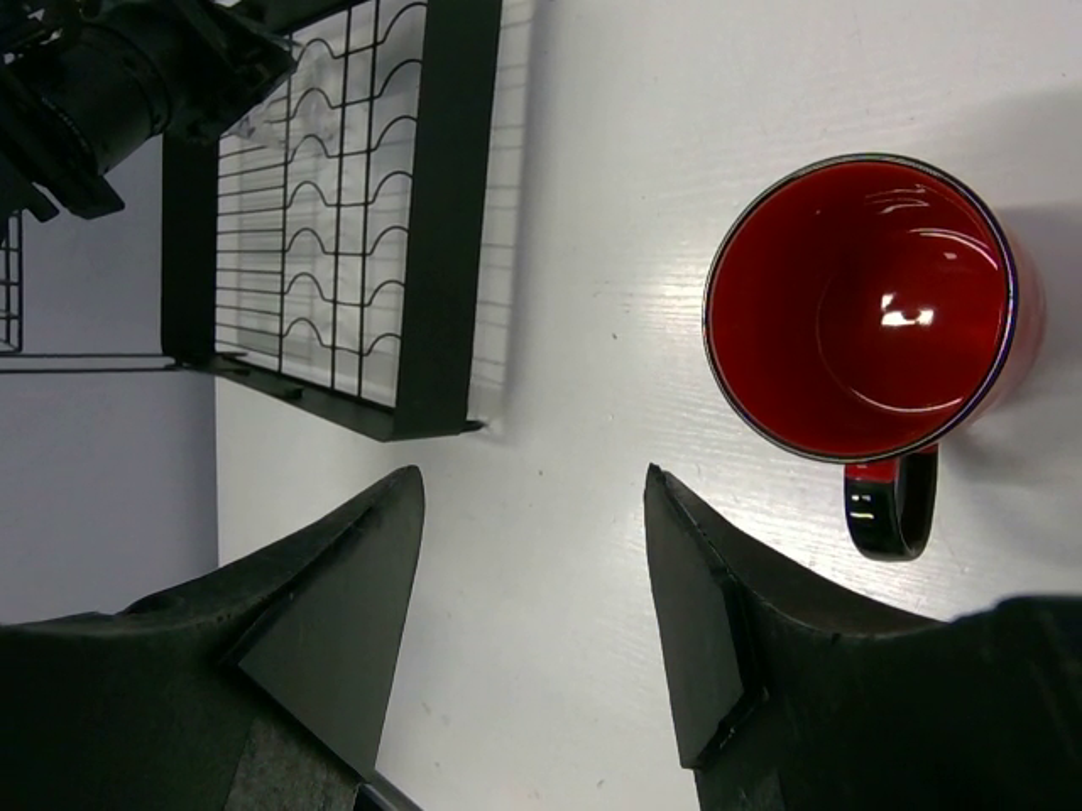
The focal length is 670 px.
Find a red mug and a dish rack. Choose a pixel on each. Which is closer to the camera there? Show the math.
Red mug: pixel (873, 316), depth: about 25.4 cm
Dish rack: pixel (322, 232), depth: about 50.7 cm
Comparison: 25.4 < 50.7
Closer to the camera: red mug
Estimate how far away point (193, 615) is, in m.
0.068
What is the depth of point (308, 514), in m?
0.592
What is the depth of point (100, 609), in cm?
70.2
